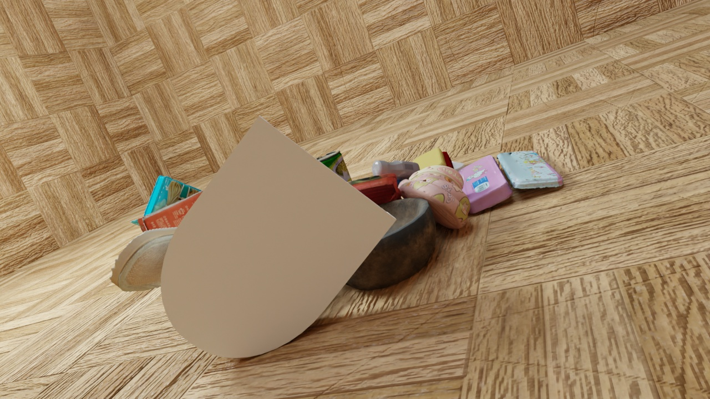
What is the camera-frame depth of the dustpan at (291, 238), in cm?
60.1
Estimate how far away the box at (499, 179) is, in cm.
84.4
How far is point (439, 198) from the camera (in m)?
0.74
